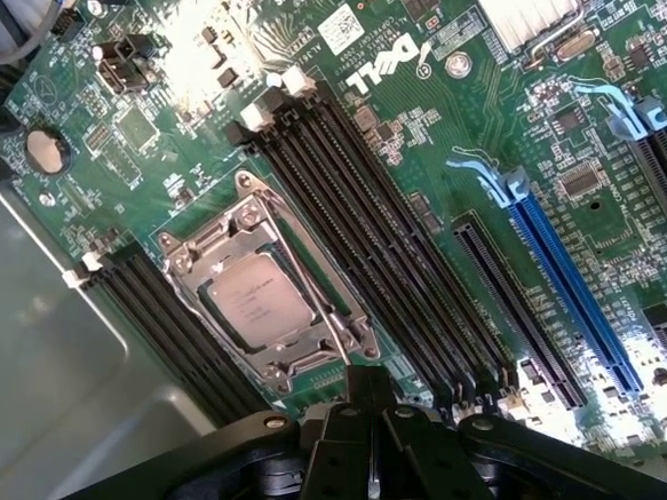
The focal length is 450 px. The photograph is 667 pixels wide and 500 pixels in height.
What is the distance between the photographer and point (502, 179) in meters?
0.152

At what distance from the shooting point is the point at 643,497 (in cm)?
7.5

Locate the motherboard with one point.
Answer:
(443, 157)

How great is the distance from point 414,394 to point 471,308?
0.055 metres

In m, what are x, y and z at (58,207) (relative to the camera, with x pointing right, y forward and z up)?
(-0.140, 0.225, 0.022)

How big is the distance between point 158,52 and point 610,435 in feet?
0.794

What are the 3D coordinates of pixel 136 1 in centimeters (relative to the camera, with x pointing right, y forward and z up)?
(-7.5, 16.9, 9.4)

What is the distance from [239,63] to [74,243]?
0.449ft

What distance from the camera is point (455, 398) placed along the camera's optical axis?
0.637 feet

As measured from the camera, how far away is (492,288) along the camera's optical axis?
168 millimetres

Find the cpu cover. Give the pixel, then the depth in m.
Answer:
(220,241), 0.197 m

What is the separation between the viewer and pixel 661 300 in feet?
0.523

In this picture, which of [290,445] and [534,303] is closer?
[290,445]

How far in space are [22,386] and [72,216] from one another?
0.272 feet

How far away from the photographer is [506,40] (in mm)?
137

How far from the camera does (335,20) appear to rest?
0.498 ft

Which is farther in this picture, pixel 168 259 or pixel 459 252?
pixel 168 259

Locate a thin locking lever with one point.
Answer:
(327, 316)

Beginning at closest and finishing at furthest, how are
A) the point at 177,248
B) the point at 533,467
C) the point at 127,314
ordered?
the point at 533,467 < the point at 177,248 < the point at 127,314

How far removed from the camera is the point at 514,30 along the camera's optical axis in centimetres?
13.2
